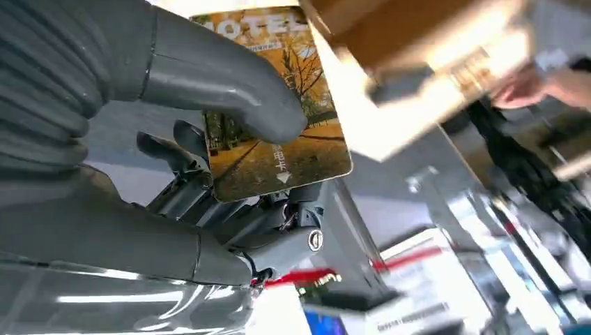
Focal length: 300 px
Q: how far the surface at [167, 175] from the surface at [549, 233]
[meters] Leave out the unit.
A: 2.03
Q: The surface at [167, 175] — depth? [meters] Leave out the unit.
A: 1.77
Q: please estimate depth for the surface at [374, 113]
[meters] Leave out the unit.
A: 0.46
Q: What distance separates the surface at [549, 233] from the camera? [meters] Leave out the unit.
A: 1.44
